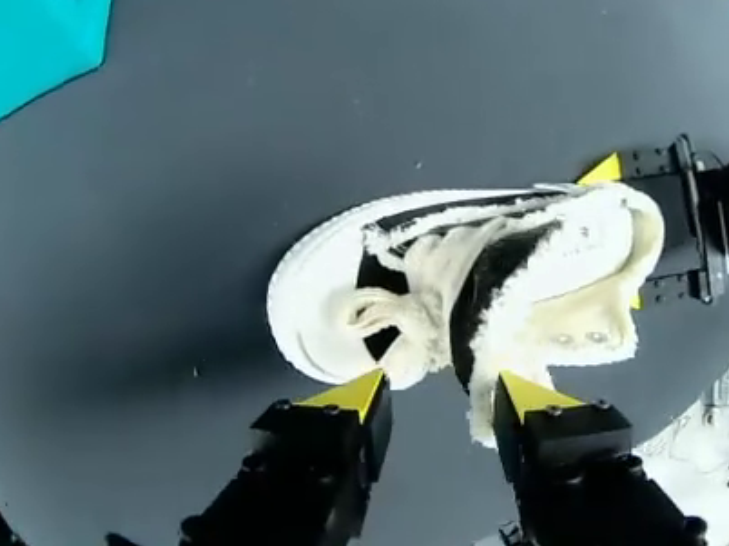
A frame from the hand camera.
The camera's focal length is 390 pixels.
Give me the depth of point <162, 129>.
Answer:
roughly 21.3 cm
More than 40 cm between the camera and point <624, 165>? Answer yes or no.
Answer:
no
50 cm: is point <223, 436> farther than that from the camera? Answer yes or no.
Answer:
no
